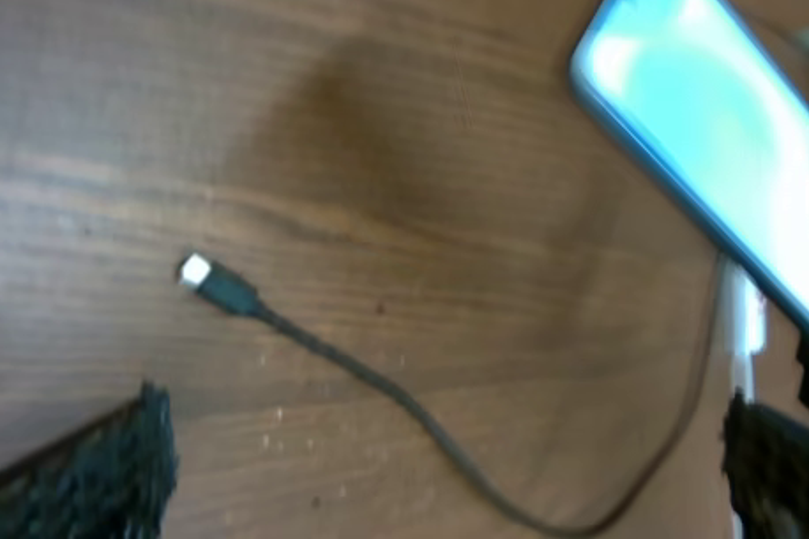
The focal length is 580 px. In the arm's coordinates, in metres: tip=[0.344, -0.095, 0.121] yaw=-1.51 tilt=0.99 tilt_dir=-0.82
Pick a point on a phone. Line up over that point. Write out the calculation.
Phone: pixel (682, 87)
Going straight down, the gripper lands at: (127, 352)
Error right in the image ≈ 0.094 m
Error up in the image ≈ 0.081 m
Image right, in the arm's axes = (cos(yaw), sin(yaw)) = (cos(-1.51), sin(-1.51)) = (0.061, -0.998)
Image up, in the arm's axes = (-sin(yaw), cos(yaw)) = (0.998, 0.061)
Move = error right × image right + error up × image up = 0.094 × (0.061, -0.998) + 0.081 × (0.998, 0.061) = (0.087, -0.089) m
New position = tip + move = (0.344, -0.095) + (0.087, -0.089) = (0.431, -0.184) m
Length of the move = √(0.087² + (-0.089)²) = 0.124 m
Lined up before the move (within 0.02 m)? 0.124 ≥ 0.02, so no
